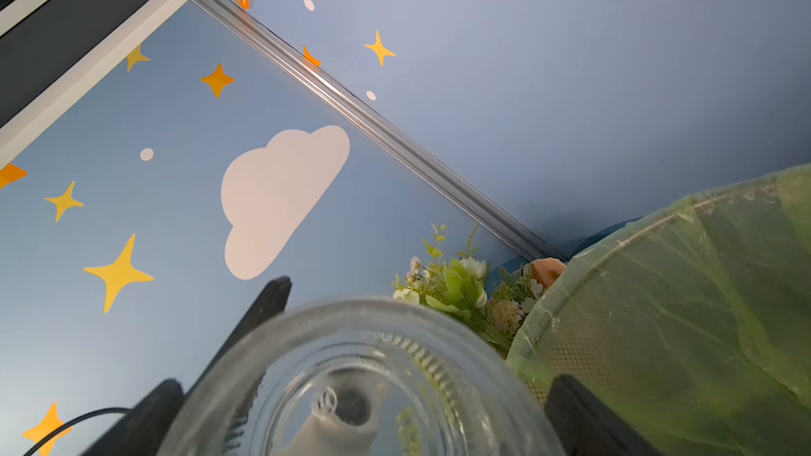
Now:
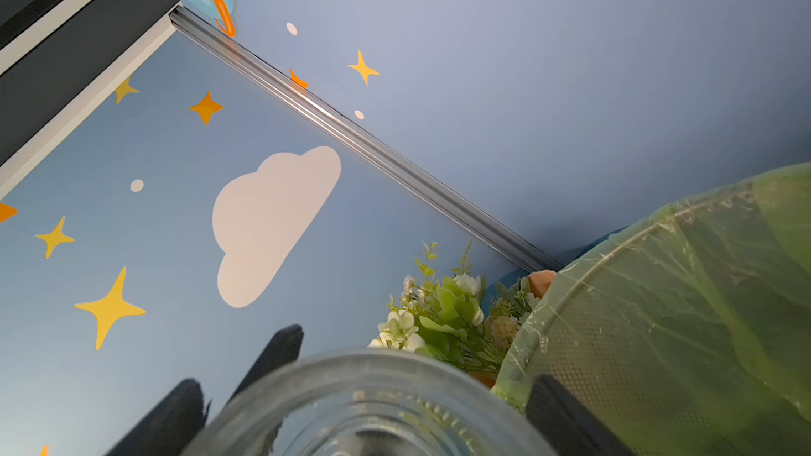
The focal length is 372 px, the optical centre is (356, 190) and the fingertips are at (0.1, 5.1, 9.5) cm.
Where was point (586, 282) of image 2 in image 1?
[599, 267]
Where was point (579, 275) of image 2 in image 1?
[593, 260]
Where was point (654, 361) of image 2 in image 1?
[659, 345]
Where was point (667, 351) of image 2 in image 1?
[673, 336]
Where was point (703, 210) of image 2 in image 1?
[724, 202]
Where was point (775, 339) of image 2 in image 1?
[778, 328]
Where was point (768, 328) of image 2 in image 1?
[773, 318]
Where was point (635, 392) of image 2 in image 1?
[639, 373]
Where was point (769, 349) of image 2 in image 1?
[773, 337]
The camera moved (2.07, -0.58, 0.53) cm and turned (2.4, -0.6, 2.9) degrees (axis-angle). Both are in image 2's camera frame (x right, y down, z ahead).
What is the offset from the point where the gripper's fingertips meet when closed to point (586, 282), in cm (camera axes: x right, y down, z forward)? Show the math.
Same point in image 1: (599, 267)
Lens distortion: small
Corrected for the turn = (599, 267) rotated by (-2.4, 0.6, -2.9) degrees = (611, 271)
Shift in x = 611 - 586 = 25 px
Pixels from centre = 611 - 356 = 255 px
Depth = (focal length * move right - pixels from centre * move ahead) / shift = (372 * 2.07 - 255 * 0.53) / 25 = (770.04 - 135.15) / 25 = 634.89 / 25 = 25.4 cm
Right of the camera: about 15.7 cm
Down from the camera: about 5.9 cm
From the fingertips = (right, down, depth) - fingertips = (15.7, 5.9, 25.4) - (0.1, 5.1, 9.5) = (15.6, 0.8, 15.9) cm
Between the fingers? no
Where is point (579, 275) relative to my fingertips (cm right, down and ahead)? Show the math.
Same point in image 1: (593, 260)
Lens distortion: small
Corrected for the turn = (593, 260) rotated by (-2.4, 0.6, -2.9) degrees = (604, 264)
Shift in x = 604 - 579 = 25 px
Pixels from centre = 604 - 356 = 248 px
Depth = (focal length * move right - pixels from centre * move ahead) / shift = (372 * 2.07 - 248 * 0.53) / 25 = (770.04 - 131.44) / 25 = 638.6 / 25 = 25.5 cm
Right of the camera: about 15.2 cm
Down from the camera: about 5.5 cm
From the fingertips = (right, down, depth) - fingertips = (15.2, 5.5, 25.5) - (0.1, 5.1, 9.5) = (15.1, 0.4, 16.0) cm
Between the fingers? no
